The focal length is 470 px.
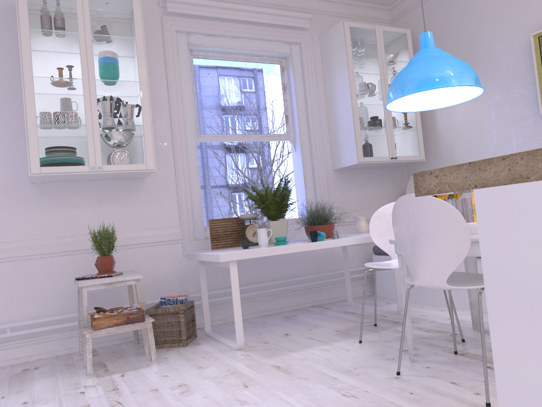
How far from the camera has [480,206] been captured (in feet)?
2.48

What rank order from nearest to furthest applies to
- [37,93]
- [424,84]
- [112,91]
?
[424,84] < [37,93] < [112,91]

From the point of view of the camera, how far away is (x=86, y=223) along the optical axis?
352cm

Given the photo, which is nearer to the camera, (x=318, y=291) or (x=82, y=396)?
(x=82, y=396)

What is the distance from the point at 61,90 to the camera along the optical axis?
10.3 ft

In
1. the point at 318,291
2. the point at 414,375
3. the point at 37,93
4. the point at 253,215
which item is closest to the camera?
the point at 414,375

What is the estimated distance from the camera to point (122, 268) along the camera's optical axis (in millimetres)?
3609

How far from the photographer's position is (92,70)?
3.25 metres

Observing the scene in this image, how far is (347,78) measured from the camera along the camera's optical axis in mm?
4248

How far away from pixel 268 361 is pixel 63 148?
192cm

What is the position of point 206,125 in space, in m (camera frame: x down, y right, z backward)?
(-0.69, -0.58, -4.17)

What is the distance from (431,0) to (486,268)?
4.47 meters

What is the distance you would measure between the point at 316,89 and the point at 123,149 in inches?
80.6

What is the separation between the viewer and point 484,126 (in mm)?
4099

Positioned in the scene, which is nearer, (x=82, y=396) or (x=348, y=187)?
(x=82, y=396)

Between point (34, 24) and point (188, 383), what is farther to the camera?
point (34, 24)

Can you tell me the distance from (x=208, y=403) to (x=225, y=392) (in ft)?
0.43

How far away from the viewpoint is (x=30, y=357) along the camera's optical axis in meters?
3.23

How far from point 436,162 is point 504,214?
4117 mm

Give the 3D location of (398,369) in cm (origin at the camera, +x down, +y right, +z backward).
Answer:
(79, 61, -223)

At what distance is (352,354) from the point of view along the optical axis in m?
2.64

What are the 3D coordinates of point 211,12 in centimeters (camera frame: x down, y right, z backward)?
(-163, -50, -402)

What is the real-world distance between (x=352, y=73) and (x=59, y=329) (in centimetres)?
320
